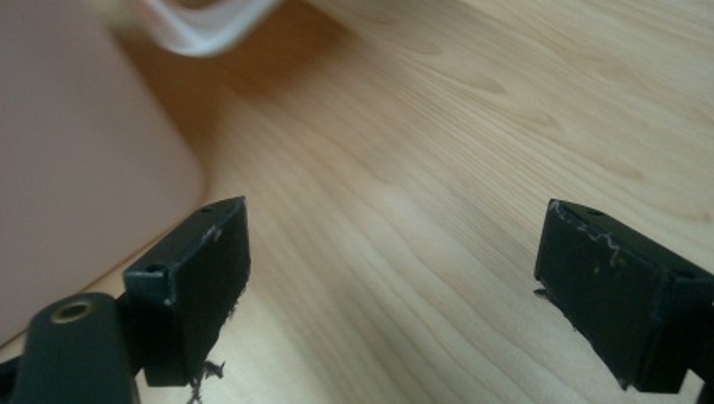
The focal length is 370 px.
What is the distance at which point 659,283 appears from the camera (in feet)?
0.206

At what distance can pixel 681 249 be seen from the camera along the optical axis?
0.551 feet

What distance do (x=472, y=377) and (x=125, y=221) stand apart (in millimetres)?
163

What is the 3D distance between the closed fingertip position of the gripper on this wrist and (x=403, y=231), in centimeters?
6.8

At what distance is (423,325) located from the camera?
15.7 cm

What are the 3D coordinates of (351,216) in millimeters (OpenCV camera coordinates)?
(-3, 7, 184)

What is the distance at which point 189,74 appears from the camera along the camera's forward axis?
0.238 metres

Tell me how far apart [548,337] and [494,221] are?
0.056 metres

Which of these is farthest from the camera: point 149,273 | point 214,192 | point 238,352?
point 214,192

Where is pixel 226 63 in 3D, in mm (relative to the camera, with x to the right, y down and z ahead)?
(-86, -92, 242)

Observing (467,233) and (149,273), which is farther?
(467,233)

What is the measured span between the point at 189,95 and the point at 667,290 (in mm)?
244

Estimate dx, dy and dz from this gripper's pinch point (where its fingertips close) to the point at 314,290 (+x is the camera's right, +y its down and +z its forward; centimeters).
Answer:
(-2.8, 3.4, 5.4)

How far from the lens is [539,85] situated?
0.723 feet

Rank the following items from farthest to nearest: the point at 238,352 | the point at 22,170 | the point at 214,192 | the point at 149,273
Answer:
the point at 214,192, the point at 238,352, the point at 22,170, the point at 149,273

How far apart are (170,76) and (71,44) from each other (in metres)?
0.128

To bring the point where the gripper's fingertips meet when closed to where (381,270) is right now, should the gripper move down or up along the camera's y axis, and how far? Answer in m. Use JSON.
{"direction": "down", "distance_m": 0.025}

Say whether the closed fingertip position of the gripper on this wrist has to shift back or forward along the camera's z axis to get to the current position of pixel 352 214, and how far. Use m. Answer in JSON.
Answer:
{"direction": "forward", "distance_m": 0.072}

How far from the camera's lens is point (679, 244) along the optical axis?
0.555 feet

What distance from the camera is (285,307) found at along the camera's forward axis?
0.537ft

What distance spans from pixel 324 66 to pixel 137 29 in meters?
0.146

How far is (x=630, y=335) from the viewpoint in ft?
0.225

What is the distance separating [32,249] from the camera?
14.4 centimetres

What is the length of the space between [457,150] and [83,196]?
0.572 ft

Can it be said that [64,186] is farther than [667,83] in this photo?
No

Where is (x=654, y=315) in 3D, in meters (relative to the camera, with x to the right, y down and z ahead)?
(0.052, 0.020, 0.064)

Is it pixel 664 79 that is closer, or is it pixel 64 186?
pixel 64 186
